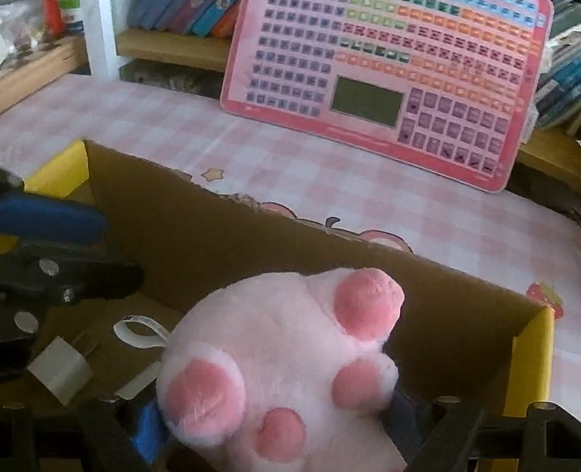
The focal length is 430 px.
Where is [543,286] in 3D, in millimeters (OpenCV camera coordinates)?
(216, 38, 324)

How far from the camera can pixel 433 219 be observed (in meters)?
0.369

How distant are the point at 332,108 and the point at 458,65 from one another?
137 millimetres

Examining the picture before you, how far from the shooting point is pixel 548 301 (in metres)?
0.311

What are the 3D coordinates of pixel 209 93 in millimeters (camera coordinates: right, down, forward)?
(-100, -181, 522)

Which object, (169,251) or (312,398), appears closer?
(312,398)

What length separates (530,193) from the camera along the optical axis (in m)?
0.438

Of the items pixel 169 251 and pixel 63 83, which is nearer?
pixel 169 251

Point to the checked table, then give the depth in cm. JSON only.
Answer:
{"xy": [350, 191], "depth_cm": 38.7}

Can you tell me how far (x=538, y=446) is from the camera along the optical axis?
0.206 ft

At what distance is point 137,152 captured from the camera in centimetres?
41.0

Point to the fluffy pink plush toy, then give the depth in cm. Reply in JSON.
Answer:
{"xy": [269, 354], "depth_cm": 11.1}

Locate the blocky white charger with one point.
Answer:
(60,371)

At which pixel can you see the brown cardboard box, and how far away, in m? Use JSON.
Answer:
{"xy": [263, 249], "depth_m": 0.196}

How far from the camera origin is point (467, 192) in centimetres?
40.5

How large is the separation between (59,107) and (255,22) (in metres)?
0.268

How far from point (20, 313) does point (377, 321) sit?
9.6cm

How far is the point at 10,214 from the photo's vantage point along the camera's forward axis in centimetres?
13.7

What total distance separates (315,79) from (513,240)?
25.2cm

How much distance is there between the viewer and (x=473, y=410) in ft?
0.279

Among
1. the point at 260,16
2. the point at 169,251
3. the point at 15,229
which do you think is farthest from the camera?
the point at 260,16
